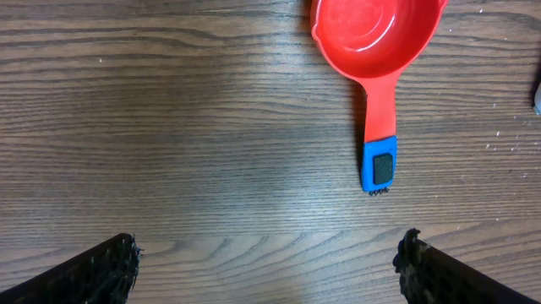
To grasp the scoop, the jaws have to slide right.
The gripper's remaining advance to be level with the scoop is 11 centimeters.
For pointing at the scoop, the required shift in the wrist image is up.
